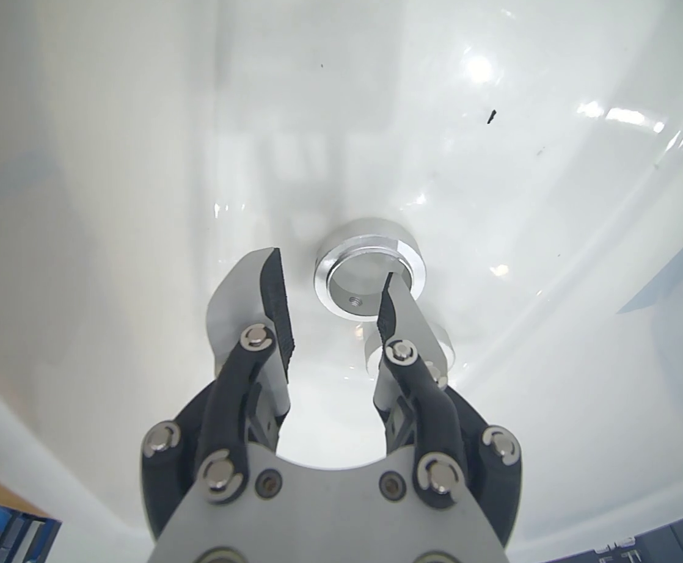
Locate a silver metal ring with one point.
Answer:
(370, 261)

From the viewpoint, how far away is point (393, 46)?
88 millimetres

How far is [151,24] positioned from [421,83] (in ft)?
0.28

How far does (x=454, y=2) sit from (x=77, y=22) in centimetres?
11.5

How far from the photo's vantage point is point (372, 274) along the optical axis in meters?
0.14

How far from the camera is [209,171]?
110 mm

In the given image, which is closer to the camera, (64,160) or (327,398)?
(64,160)

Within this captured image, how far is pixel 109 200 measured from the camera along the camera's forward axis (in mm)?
115

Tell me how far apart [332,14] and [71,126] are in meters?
0.10

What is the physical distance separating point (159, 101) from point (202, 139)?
0.70 inches

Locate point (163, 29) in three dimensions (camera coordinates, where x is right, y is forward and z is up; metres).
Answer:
(-0.054, 0.082, 0.077)

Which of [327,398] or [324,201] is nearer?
[324,201]

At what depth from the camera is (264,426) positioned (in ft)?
0.26

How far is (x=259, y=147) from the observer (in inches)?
4.15

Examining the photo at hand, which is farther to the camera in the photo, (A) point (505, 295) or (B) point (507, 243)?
(A) point (505, 295)

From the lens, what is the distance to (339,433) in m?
0.26

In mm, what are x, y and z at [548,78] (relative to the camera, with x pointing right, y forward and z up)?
(69, 94, 68)

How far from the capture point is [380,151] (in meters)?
0.11
